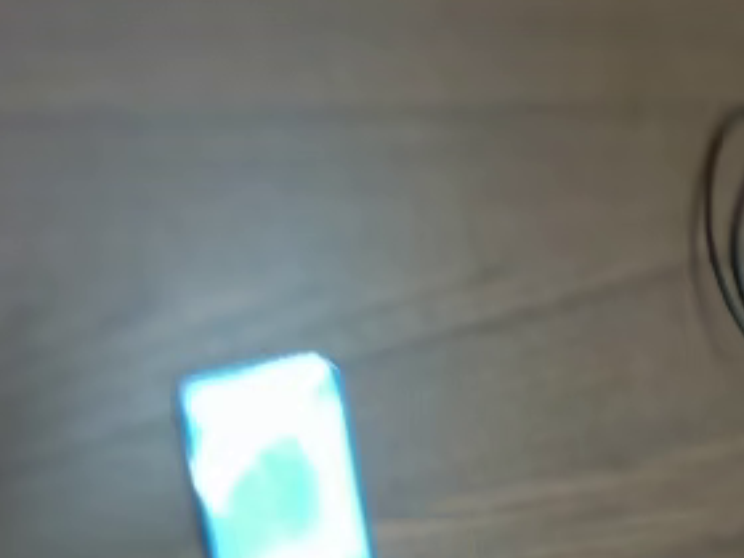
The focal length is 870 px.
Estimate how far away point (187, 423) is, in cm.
39.7
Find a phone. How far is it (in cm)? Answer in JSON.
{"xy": [269, 455], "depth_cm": 40.8}
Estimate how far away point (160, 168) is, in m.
0.407
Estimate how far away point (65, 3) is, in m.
0.395
